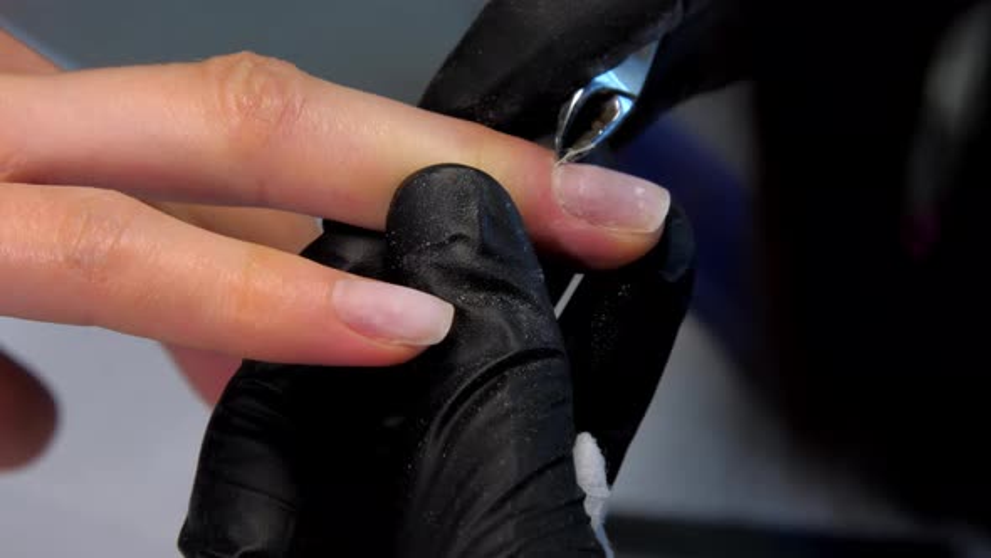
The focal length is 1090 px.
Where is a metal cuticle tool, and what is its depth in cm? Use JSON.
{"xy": [602, 106], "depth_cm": 12.3}
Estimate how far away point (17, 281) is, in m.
0.11
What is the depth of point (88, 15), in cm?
15.6
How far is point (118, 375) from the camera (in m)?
0.15
